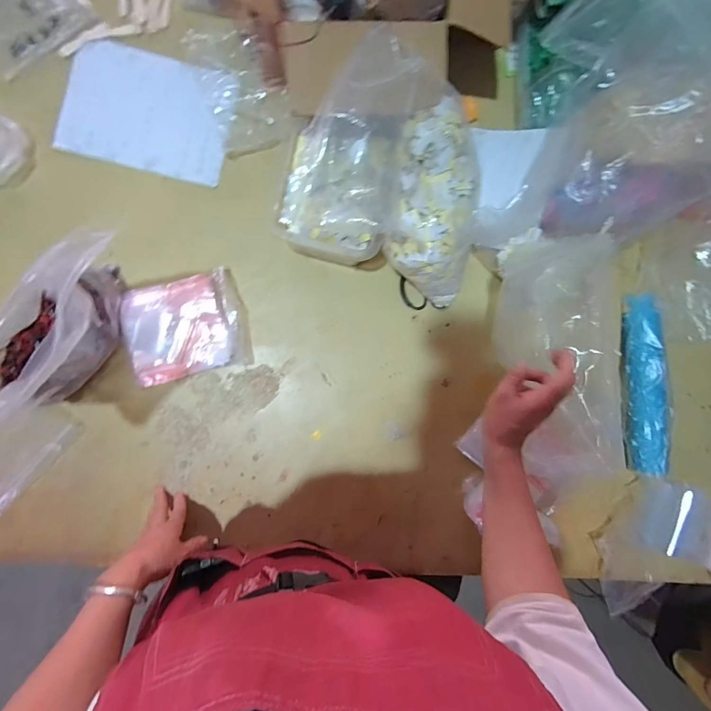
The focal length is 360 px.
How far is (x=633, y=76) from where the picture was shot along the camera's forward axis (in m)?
0.499

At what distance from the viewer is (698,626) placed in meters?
0.925

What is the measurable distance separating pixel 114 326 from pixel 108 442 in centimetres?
19.9

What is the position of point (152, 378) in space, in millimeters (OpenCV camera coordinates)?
(-330, 37, 581)

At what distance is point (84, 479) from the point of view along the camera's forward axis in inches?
23.36

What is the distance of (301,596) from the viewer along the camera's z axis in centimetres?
27.8

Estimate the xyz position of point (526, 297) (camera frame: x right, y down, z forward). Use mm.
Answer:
(292, -100, 610)

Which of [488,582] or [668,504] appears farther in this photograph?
[668,504]

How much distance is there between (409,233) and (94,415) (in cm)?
59.3

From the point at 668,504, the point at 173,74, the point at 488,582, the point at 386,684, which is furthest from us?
the point at 668,504

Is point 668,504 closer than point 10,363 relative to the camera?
No

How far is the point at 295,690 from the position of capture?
202 mm

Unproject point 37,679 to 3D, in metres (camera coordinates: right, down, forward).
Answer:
(-0.277, 0.282, 0.312)

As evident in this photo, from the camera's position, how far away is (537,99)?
0.612m

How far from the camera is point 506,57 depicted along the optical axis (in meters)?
0.672

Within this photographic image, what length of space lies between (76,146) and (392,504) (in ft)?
2.694

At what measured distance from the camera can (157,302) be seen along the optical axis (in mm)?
582

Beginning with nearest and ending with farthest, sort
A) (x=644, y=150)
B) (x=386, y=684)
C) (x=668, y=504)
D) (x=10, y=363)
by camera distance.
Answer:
(x=386, y=684), (x=10, y=363), (x=644, y=150), (x=668, y=504)

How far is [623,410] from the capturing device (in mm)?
682

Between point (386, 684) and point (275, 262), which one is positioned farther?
point (275, 262)

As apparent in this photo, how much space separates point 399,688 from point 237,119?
75.9 centimetres

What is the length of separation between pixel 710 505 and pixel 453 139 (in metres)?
0.833

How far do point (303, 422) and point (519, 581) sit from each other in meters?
0.384
